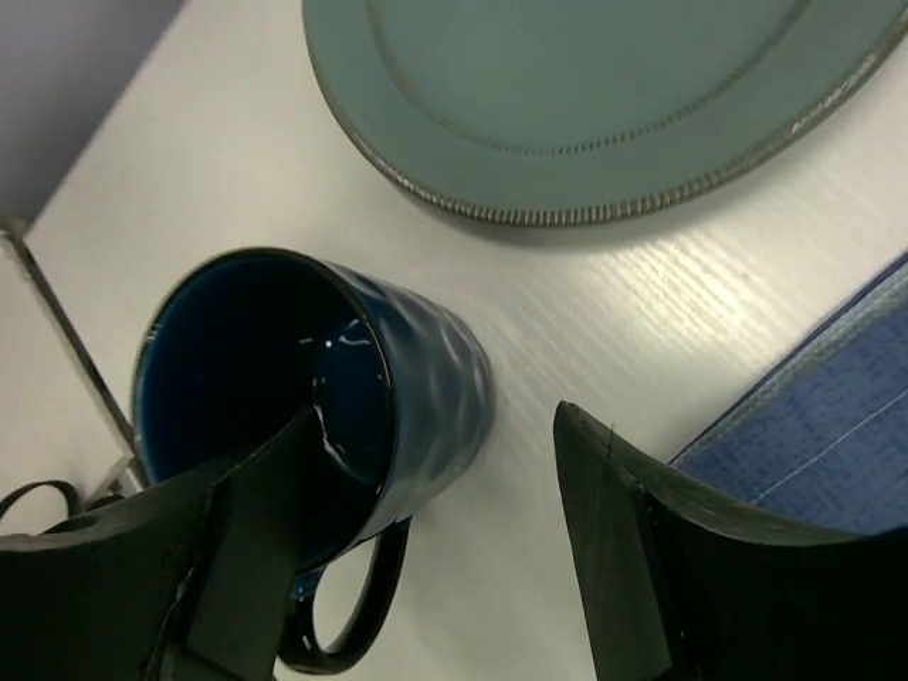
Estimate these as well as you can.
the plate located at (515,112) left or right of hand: right
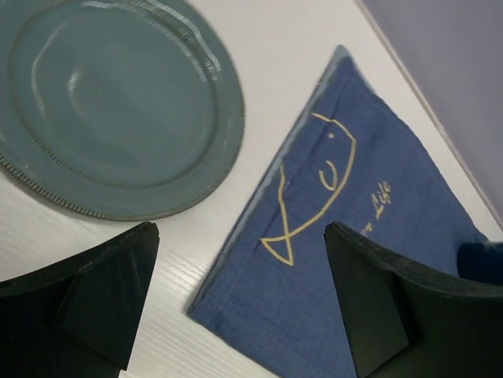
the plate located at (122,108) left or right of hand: left
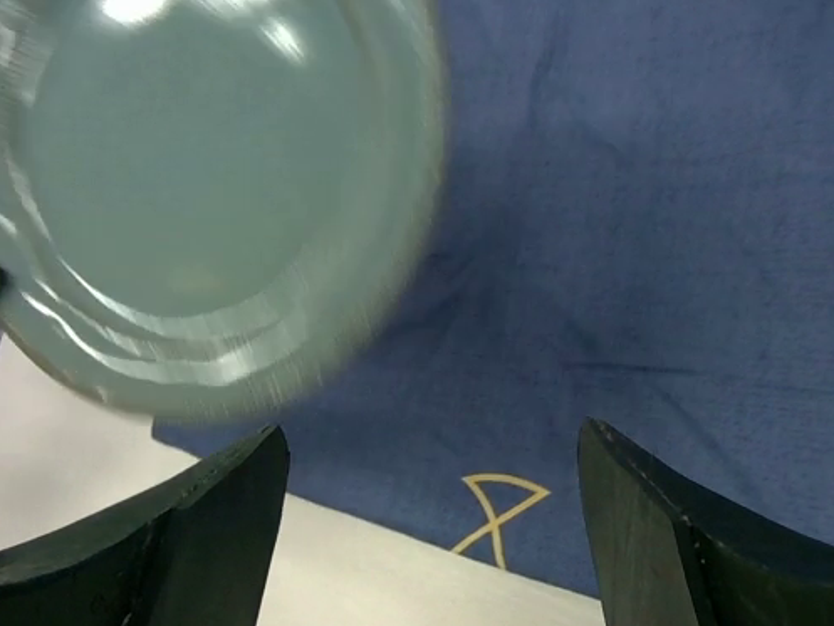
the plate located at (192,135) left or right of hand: left
